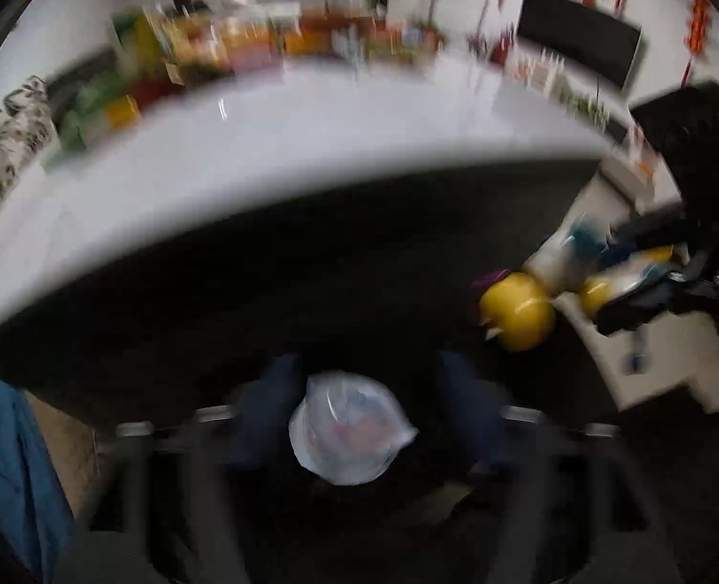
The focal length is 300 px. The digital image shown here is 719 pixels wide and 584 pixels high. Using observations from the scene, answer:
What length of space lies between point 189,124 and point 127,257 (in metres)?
0.120

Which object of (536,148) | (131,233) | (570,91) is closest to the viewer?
(131,233)

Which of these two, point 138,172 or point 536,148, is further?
point 536,148

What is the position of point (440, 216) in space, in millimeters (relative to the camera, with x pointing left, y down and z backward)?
(-54, -50, -186)

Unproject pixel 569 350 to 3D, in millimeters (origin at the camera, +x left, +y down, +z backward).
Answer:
(-282, 81, -320)

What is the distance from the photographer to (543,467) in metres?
0.052

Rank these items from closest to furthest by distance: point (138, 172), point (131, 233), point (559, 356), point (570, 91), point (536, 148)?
1. point (131, 233)
2. point (138, 172)
3. point (536, 148)
4. point (559, 356)
5. point (570, 91)

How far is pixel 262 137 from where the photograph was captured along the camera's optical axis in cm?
14.2

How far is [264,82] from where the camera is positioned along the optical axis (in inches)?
8.38

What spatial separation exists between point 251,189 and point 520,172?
7.36 inches

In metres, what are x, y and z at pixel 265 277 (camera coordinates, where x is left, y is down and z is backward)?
(0.051, -0.008, -0.155)

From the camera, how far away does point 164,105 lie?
7.49 inches

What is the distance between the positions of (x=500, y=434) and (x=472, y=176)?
0.503 feet

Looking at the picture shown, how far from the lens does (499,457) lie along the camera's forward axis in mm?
60

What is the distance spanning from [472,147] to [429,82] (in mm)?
153

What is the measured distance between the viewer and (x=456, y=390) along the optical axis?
9.1 cm

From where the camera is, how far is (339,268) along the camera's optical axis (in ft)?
0.594

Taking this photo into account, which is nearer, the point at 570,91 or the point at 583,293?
the point at 583,293

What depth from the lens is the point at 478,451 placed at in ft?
0.215

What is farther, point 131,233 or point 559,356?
point 559,356

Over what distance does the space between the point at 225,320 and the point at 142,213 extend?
3.34 inches

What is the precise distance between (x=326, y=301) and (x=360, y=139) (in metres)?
0.108

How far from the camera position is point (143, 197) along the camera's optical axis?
0.110m
